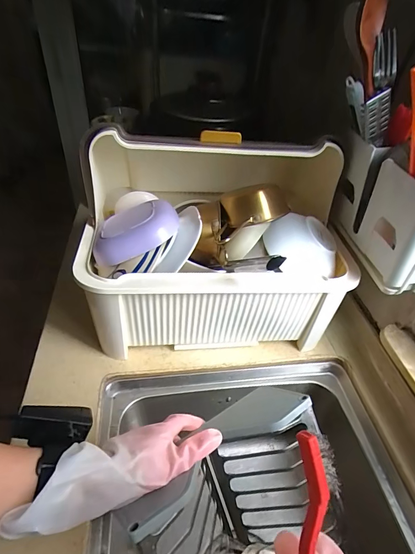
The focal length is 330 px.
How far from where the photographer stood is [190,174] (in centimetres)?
58.1

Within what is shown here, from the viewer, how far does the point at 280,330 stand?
559 millimetres

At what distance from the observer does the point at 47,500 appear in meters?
0.270

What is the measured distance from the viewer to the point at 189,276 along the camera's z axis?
1.529 feet

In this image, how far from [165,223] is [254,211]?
140mm

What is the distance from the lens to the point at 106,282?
0.441 meters

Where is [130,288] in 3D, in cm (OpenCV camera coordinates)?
(-10.3, 1.5, 43.9)

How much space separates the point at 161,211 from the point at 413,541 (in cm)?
57.0

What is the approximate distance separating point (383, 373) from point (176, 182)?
0.505 metres

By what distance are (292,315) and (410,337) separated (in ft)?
0.653

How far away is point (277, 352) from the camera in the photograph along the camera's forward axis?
59.2cm

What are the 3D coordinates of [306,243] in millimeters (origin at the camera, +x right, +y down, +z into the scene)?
(154, -53, 509)

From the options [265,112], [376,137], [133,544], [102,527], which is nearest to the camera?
[133,544]

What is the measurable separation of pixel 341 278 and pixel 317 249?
58 millimetres

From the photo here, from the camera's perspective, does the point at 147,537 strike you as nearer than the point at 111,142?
Yes

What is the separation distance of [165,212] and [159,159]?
83 mm

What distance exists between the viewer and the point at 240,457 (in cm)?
67.3

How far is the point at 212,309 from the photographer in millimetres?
497

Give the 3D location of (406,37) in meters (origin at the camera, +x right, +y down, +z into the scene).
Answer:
(0.257, -0.309, 0.425)

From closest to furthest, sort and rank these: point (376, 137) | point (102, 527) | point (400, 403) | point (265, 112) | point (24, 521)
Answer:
point (24, 521) < point (102, 527) < point (376, 137) < point (400, 403) < point (265, 112)

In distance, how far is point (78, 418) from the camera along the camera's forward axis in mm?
342

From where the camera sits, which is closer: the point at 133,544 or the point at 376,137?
the point at 133,544
